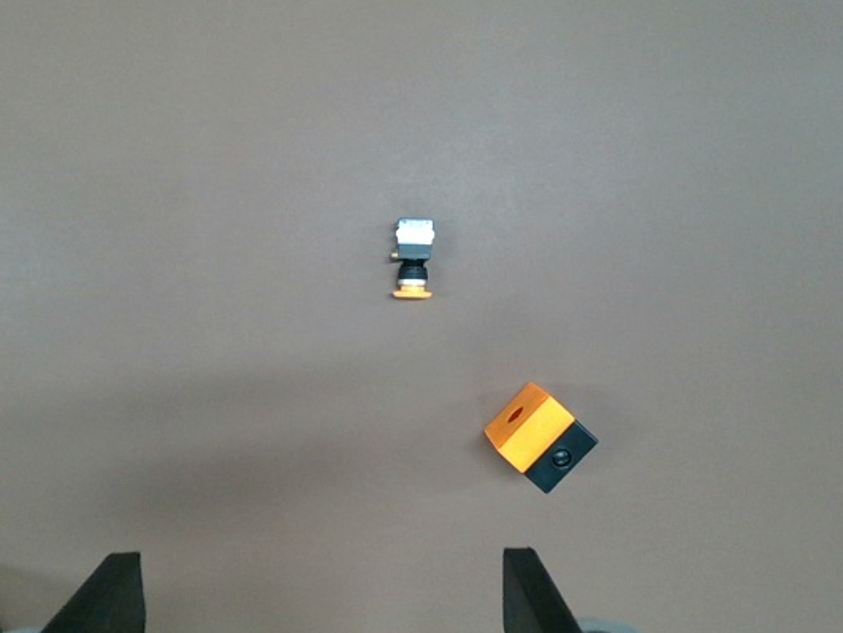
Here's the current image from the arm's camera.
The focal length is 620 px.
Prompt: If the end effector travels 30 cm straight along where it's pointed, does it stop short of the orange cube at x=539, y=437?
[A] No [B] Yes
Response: B

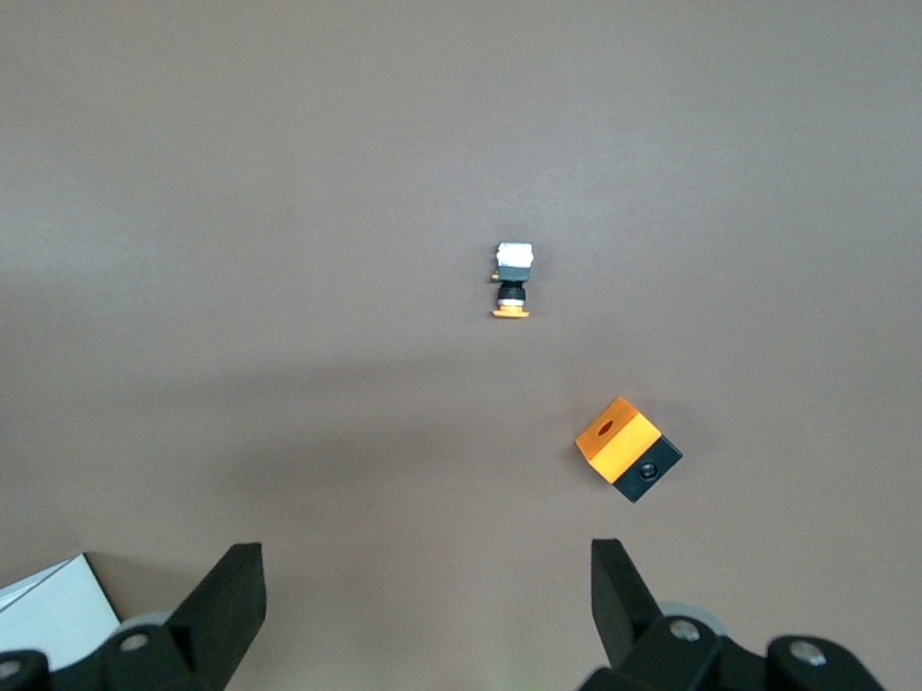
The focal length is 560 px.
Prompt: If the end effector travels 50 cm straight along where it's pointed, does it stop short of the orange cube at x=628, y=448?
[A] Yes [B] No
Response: B

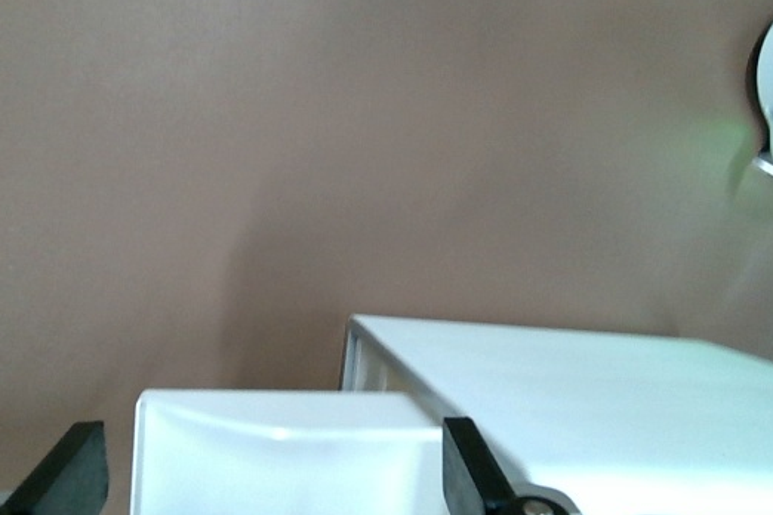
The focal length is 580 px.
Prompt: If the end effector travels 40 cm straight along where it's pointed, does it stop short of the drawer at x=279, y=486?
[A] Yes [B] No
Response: B

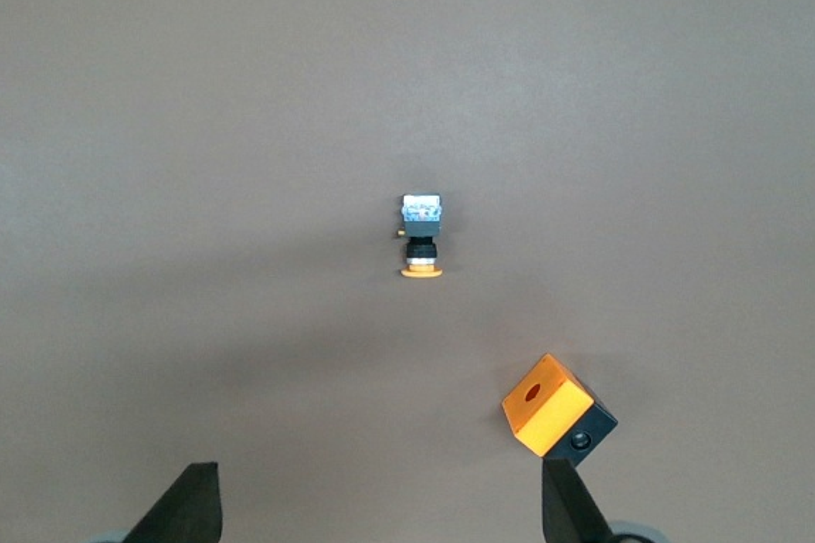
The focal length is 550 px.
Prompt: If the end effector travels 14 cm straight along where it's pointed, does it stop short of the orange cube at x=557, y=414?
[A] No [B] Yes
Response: B

